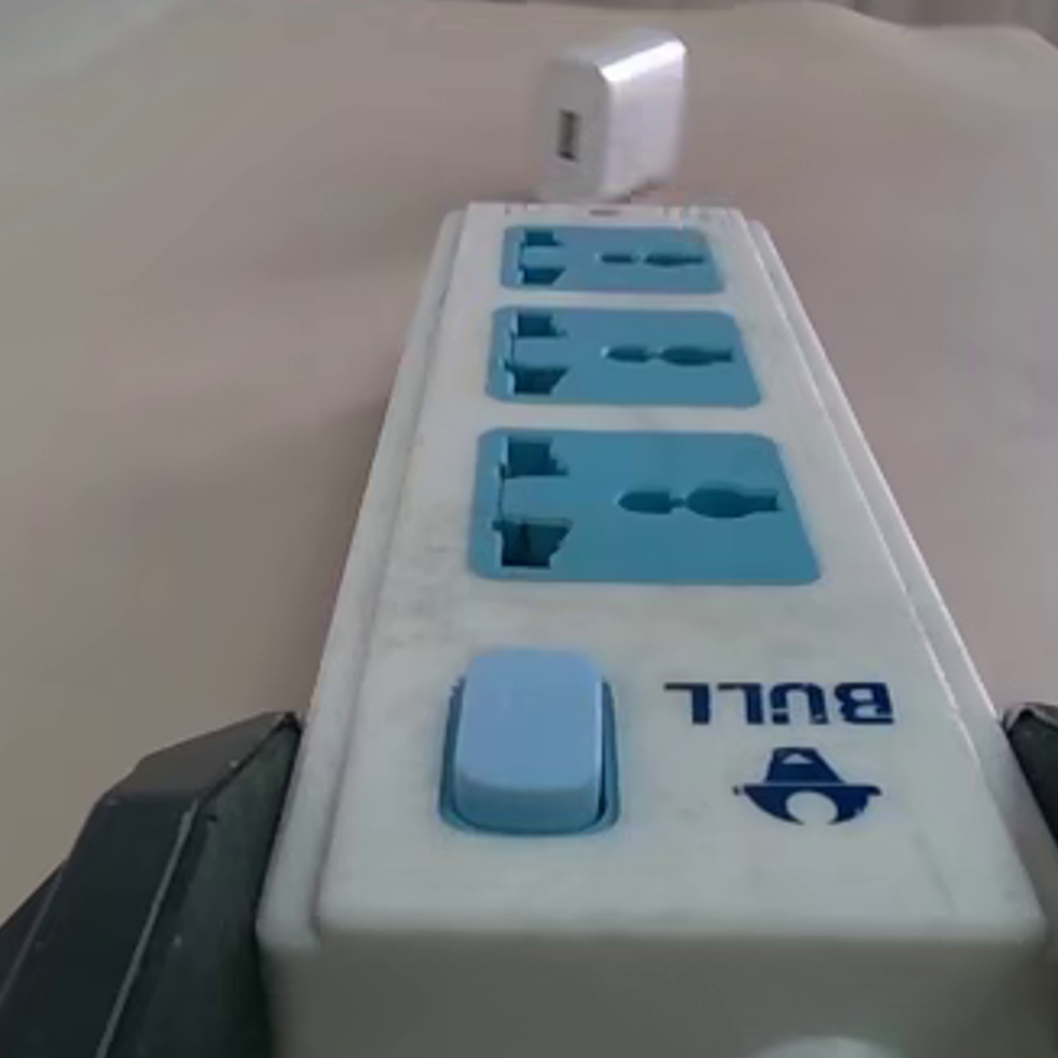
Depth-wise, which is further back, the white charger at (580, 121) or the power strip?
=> the white charger
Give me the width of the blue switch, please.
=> 12 mm
